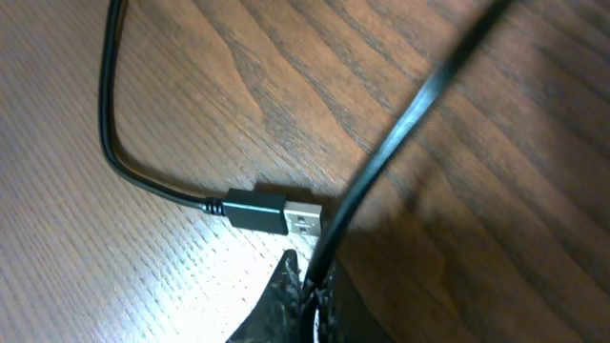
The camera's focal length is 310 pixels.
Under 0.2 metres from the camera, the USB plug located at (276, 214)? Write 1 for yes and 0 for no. 1
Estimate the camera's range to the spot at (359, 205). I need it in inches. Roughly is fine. 4 inches
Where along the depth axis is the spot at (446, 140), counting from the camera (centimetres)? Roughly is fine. 10 centimetres
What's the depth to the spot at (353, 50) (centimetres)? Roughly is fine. 11 centimetres
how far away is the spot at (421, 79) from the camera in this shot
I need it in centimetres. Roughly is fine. 10 centimetres
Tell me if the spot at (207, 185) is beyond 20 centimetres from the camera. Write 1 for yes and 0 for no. 0
